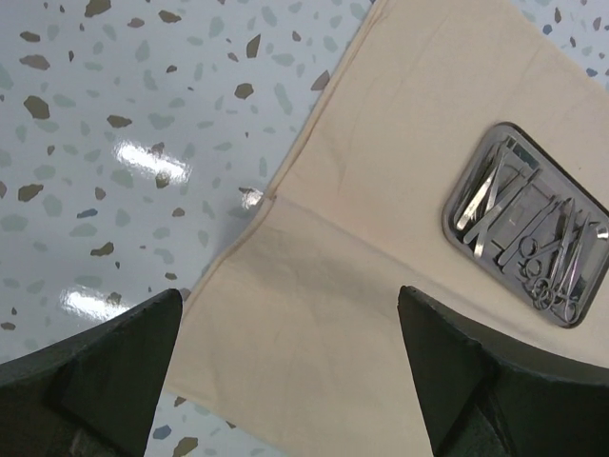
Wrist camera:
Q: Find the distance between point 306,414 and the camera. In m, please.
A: 0.37 m.
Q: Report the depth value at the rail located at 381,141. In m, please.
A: I can't see the rail here.
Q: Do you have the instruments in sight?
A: Yes.
